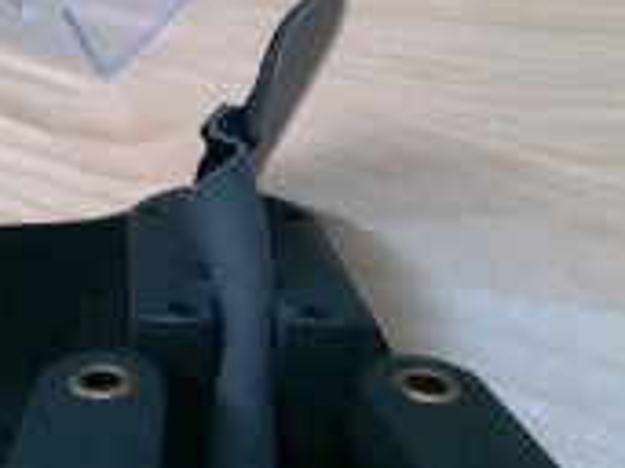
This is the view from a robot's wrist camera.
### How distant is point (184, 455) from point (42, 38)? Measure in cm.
about 25.1 cm

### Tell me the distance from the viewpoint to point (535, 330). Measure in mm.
about 187 mm

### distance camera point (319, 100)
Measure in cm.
about 25.2 cm

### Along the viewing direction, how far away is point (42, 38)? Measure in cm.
about 29.5 cm

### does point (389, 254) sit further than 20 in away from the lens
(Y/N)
N

